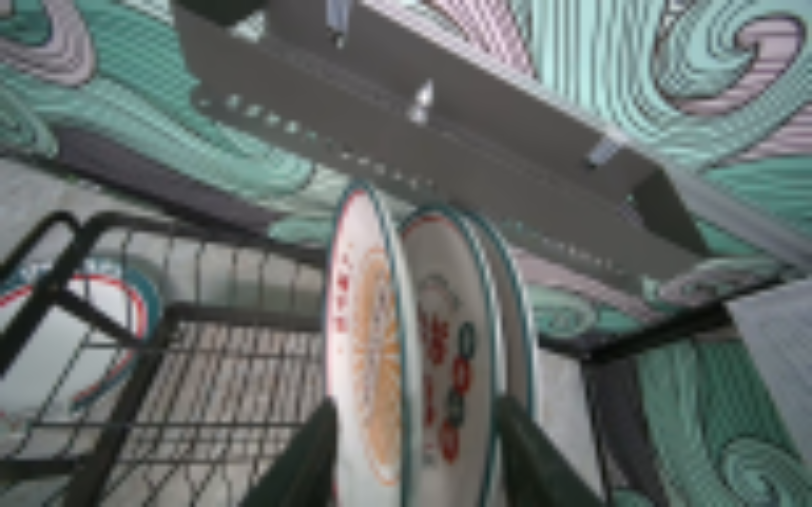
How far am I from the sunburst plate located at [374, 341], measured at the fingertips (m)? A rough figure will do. 0.07
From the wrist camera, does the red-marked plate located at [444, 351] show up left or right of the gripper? right
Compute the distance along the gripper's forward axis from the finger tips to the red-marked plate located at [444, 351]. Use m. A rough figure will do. 0.05
